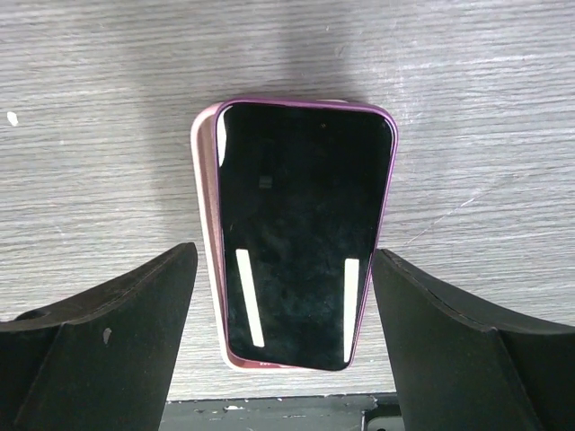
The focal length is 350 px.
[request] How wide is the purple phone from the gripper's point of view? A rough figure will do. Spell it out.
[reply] sixty-nine millimetres
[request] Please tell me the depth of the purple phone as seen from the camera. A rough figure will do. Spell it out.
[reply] one hundred forty-one millimetres
